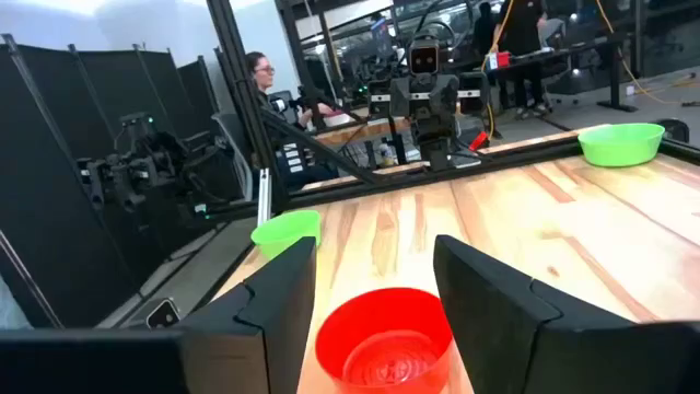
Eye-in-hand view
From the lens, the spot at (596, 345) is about 48 millimeters away.
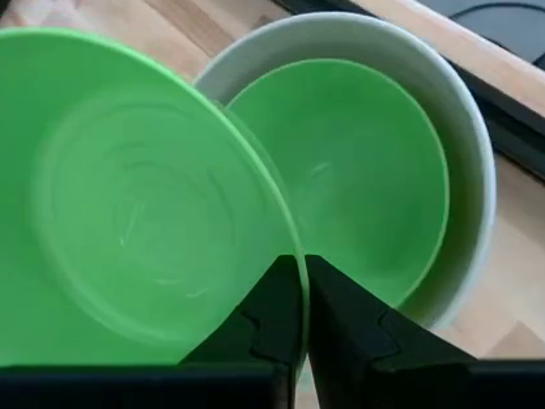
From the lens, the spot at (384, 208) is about 199 millimeters away.
